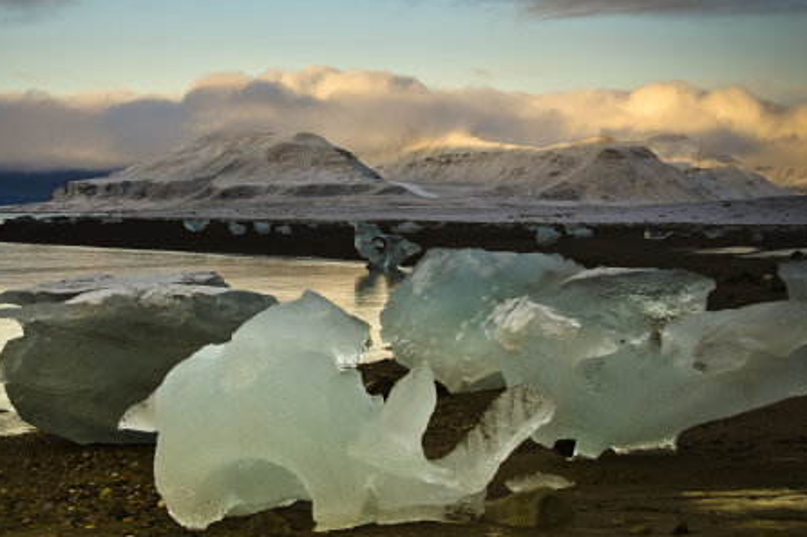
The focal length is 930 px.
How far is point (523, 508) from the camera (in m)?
3.820
